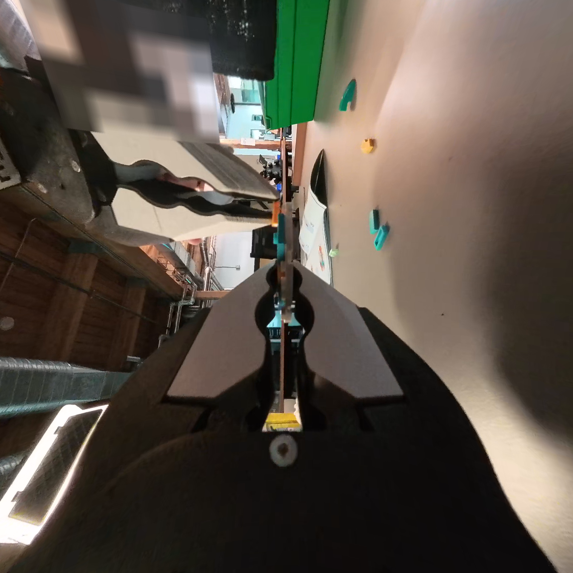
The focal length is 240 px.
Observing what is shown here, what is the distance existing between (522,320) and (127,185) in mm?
183

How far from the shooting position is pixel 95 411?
50.9cm

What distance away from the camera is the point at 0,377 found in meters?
1.834

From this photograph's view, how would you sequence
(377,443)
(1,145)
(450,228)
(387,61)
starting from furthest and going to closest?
(387,61) → (1,145) → (450,228) → (377,443)

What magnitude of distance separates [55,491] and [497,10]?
0.720m

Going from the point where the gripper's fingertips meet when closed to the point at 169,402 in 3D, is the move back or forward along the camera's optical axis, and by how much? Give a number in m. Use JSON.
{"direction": "back", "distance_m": 0.089}

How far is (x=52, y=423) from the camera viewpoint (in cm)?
49.5

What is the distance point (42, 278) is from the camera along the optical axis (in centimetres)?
276.6

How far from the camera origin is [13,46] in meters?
1.685

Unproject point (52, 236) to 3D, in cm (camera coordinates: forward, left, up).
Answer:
(288.7, 281.2, 60.4)

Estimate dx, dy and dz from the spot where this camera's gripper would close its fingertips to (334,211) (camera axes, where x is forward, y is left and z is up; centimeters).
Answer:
(15.7, -6.2, 8.2)

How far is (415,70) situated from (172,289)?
17.779ft

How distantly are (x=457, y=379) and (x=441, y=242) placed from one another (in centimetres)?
5.7

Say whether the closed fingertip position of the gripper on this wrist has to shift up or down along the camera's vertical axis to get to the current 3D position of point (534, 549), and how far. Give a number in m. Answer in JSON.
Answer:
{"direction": "down", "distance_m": 0.060}

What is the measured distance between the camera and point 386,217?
0.527ft

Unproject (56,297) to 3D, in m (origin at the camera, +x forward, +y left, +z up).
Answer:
(2.884, 2.762, -0.131)

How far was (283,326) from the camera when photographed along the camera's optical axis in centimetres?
229.6

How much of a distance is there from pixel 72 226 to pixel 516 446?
382.6cm

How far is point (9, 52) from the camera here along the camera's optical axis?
1.669 metres

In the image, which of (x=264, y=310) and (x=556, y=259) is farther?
(x=264, y=310)

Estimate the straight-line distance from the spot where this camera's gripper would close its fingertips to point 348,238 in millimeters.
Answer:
120

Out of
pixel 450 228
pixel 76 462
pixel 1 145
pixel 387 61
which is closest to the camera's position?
pixel 450 228

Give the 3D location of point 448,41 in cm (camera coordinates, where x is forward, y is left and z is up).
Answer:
(10.2, -6.9, 10.4)

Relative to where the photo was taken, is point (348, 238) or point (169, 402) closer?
point (169, 402)

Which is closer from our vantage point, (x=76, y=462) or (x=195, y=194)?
(x=195, y=194)

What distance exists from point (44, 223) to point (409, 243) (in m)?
3.956

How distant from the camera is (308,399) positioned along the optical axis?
0.079 m
